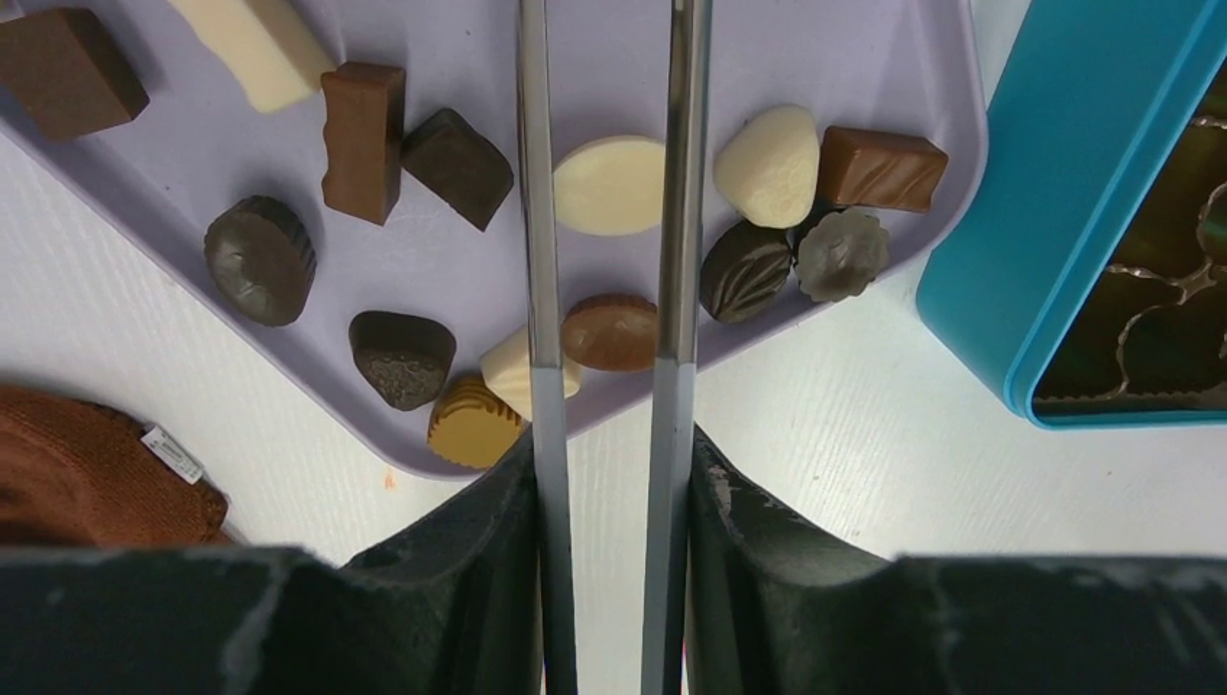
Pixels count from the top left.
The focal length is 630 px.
[request] Facing the same way as the lens, would the lilac tray seen at [867, 58] be off to your left or right?
[reply] right
[request] Would shoving the lilac tray seen at [867, 58] leftward bring it closer to the middle of the picture?
[reply] yes
